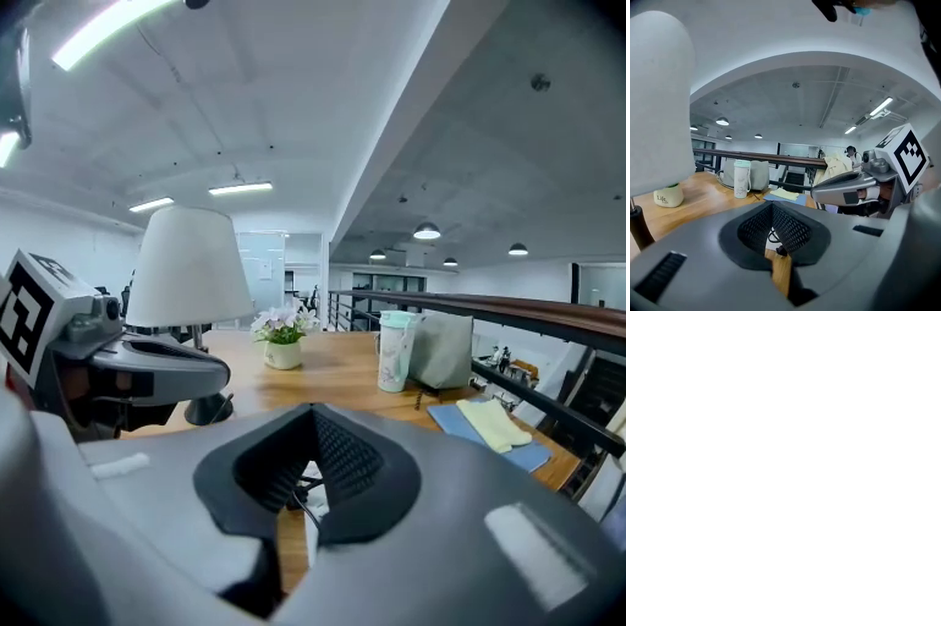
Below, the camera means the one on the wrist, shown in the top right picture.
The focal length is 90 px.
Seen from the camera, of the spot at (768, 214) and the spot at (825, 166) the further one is the spot at (825, 166).
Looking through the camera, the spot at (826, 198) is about 12.5 centimetres away.
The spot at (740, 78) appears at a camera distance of 102.2 centimetres.
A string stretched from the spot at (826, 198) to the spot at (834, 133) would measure 568.2 centimetres.
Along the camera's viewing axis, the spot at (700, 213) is 20.0 centimetres out.
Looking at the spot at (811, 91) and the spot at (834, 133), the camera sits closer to the spot at (811, 91).
